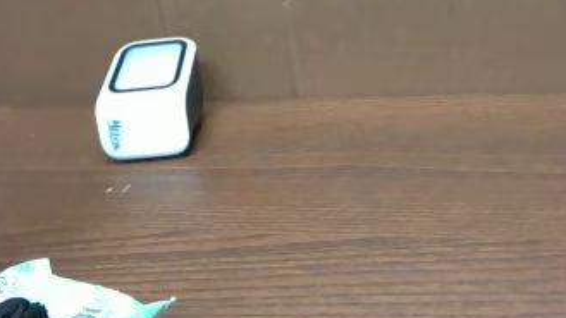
Where along the depth axis is the spot at (456, 35), counting from the camera (cm)? Leave out the unit. 56.9
i need the depth for the spot at (492, 61)
(in cm) Leave out the unit. 57.2
depth of the spot at (482, 305)
(in cm) Leave out the unit. 33.6
Give me the depth of the spot at (97, 243). (in cm) Leave out the unit. 45.1
Now determine: the spot at (491, 222) or the spot at (100, 205), which is farther from the camera? spot at (100, 205)
What's the distance from my viewpoint to the spot at (338, 208) (cm)? Leave out the unit. 44.6
What is the direct line distance between the spot at (482, 305) and the spot at (492, 61) (cm)? Leave out the unit. 32.1
